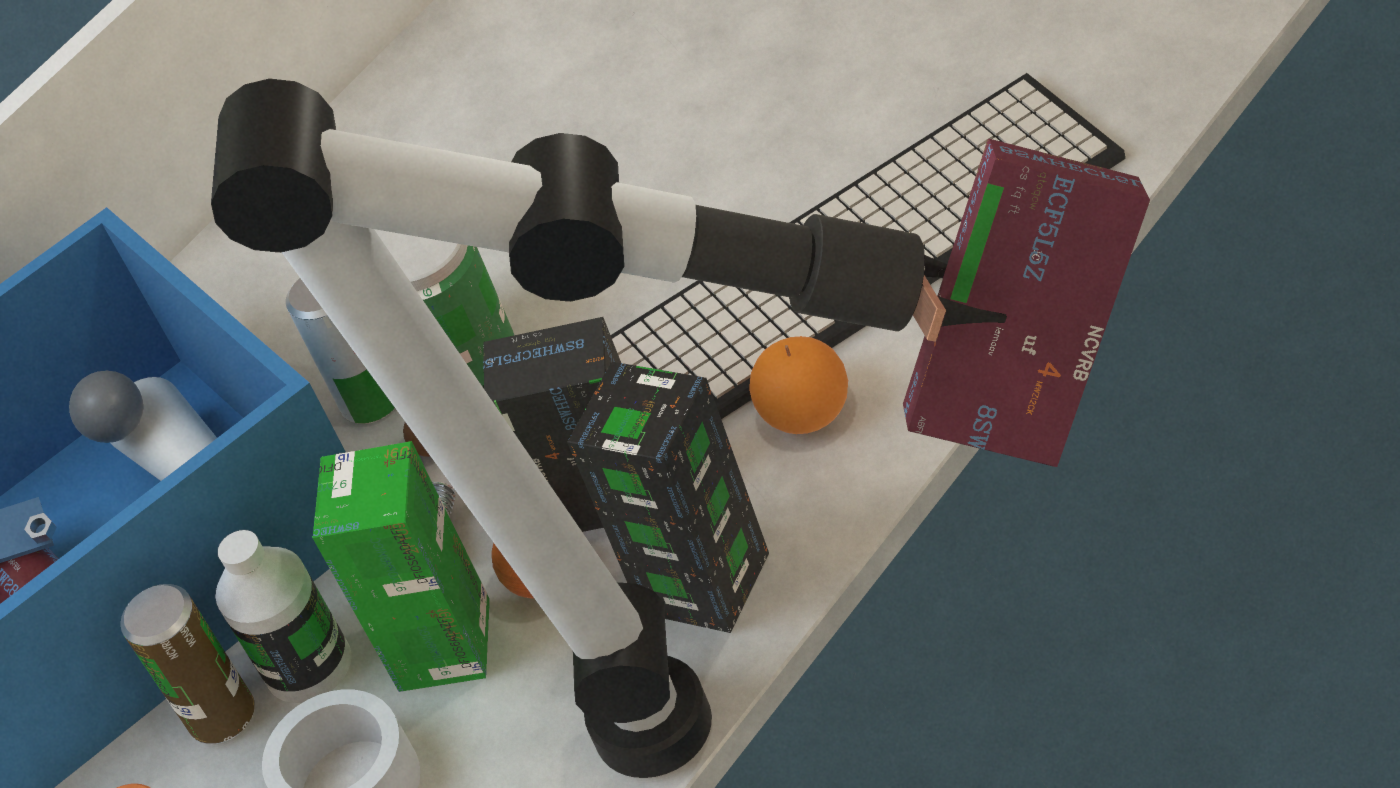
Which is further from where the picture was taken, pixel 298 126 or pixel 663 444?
pixel 663 444

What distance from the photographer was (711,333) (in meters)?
2.101

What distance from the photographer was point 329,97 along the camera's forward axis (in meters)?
2.425

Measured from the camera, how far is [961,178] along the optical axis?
215.1 centimetres

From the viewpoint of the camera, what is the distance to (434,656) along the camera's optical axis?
1.930 meters

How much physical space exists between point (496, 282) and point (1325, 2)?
730mm

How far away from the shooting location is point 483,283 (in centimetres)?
209.5

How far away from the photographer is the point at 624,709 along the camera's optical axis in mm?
1806

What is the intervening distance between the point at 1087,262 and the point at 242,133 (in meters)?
0.490

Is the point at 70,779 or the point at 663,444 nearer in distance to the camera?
the point at 663,444

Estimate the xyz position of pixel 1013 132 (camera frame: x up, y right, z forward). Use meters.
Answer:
(0.211, 0.253, 2.168)

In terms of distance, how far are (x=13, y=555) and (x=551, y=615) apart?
0.522m

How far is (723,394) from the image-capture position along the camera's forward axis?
2.059 metres

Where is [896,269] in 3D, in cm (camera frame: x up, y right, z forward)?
(7.2, 11.3, 154.0)

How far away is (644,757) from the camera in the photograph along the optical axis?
1.836 meters

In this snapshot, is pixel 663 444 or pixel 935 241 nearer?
pixel 663 444

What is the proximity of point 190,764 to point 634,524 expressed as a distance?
1.275 ft
